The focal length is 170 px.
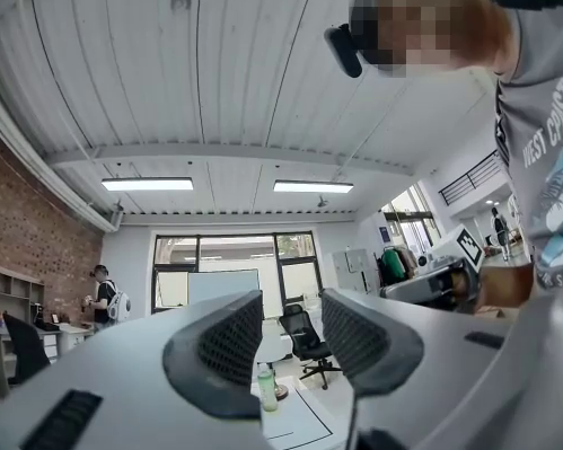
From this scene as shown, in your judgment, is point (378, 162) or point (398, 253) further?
point (398, 253)

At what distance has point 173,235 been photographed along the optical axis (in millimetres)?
3300

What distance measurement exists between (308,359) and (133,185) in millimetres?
3001

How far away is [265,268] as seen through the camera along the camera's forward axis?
356.7cm

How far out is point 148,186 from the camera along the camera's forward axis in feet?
5.673

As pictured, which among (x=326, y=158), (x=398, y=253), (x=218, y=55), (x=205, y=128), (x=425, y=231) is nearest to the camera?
(x=218, y=55)

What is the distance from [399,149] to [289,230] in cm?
274.0

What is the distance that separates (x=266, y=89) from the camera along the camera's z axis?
1256 millimetres

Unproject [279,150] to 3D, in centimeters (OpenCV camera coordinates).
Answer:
(-3.1, -91.9, 197.4)

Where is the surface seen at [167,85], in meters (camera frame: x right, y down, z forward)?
(-0.991, -1.166, 1.012)

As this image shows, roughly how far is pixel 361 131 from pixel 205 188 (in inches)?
95.84

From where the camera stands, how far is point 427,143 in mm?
2122

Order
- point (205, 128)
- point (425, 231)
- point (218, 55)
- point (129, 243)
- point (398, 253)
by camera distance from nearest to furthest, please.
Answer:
point (218, 55) → point (205, 128) → point (129, 243) → point (398, 253) → point (425, 231)

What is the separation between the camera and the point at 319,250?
3722mm

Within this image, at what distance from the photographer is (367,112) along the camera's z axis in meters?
1.582

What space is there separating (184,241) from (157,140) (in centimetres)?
233.2

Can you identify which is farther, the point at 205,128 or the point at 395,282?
the point at 395,282

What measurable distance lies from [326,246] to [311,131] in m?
2.650

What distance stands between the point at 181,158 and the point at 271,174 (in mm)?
1270

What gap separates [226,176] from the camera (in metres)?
2.352

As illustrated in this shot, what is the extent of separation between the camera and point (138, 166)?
5.843ft

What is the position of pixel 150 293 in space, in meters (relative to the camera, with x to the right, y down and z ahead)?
(-2.456, 1.347, 2.695)

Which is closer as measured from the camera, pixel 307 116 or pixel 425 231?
pixel 307 116
